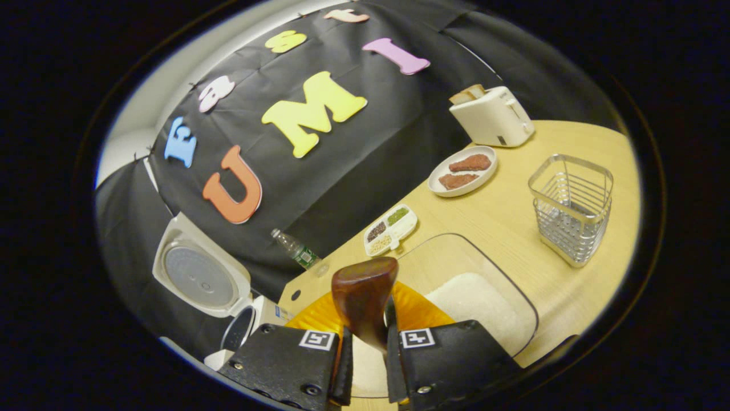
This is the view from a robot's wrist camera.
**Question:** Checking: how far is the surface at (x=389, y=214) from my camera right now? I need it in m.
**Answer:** Roughly 0.567 m.

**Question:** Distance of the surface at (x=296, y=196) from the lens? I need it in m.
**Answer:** About 0.653 m from the camera.

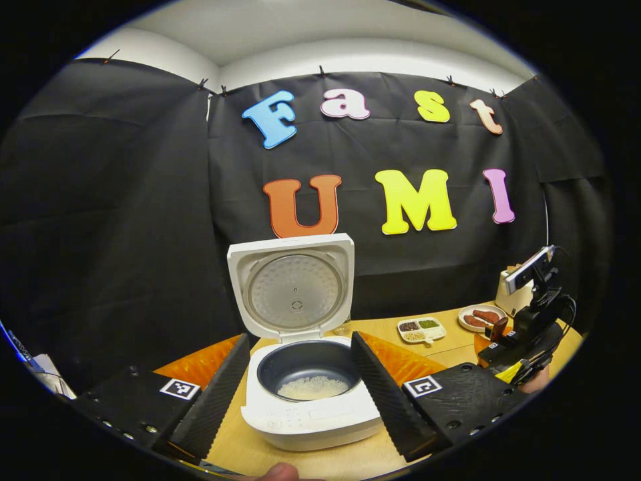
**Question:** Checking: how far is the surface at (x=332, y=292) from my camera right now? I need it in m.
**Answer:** Roughly 0.406 m.

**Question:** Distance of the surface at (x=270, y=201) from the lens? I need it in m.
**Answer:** About 0.823 m from the camera.

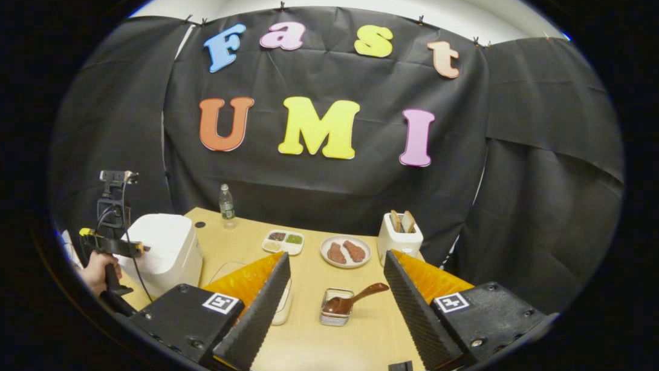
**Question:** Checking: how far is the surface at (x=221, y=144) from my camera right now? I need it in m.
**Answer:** Roughly 0.839 m.

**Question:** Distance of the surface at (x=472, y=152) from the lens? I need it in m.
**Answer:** About 0.807 m from the camera.

